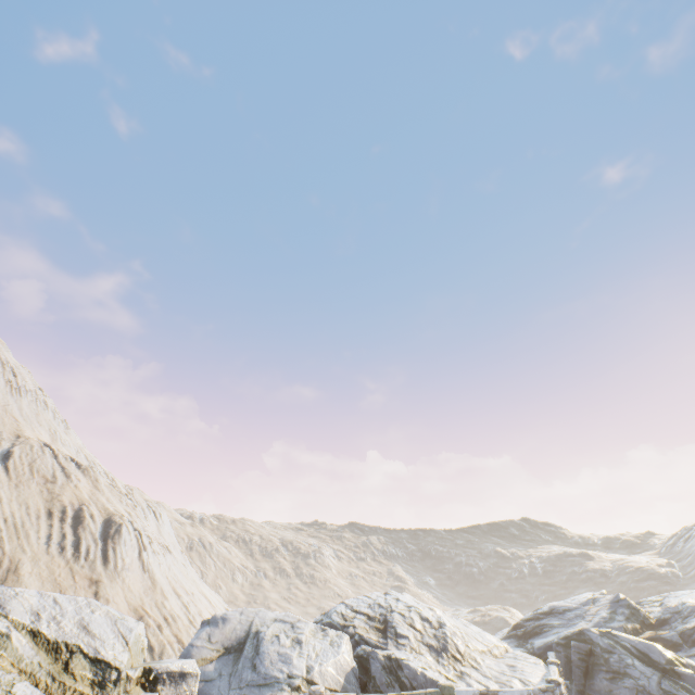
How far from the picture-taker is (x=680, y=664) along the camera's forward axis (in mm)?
23203

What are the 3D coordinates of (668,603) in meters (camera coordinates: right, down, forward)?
(29.98, 23.89, 32.47)

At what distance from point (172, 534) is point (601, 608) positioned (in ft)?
248

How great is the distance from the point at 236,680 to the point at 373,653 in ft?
25.2

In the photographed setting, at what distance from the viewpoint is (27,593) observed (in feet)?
48.2

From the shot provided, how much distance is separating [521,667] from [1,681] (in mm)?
28785

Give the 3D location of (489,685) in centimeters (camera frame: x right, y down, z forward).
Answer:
(854, 2038, 2094)

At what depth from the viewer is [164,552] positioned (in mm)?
45312

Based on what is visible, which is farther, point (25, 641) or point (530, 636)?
point (530, 636)

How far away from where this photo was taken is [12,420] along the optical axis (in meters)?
48.8

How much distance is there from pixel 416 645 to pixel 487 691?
24.8 feet

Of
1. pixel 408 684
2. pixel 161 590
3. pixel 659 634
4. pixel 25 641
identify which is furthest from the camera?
pixel 161 590

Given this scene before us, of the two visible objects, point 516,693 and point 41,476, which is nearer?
point 516,693

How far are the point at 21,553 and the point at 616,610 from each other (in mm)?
51284

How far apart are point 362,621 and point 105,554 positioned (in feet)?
91.0

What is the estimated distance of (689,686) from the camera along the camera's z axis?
2147cm

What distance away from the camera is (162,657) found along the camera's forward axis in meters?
28.4

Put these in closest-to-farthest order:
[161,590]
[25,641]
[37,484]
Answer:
[25,641] → [161,590] → [37,484]

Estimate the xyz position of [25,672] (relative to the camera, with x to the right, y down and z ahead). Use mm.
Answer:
(-11416, 11531, 12320)

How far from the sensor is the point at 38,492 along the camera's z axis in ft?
126

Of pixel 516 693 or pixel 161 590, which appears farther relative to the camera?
pixel 161 590

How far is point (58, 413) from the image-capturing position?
66312 mm

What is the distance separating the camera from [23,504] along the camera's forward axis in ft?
116
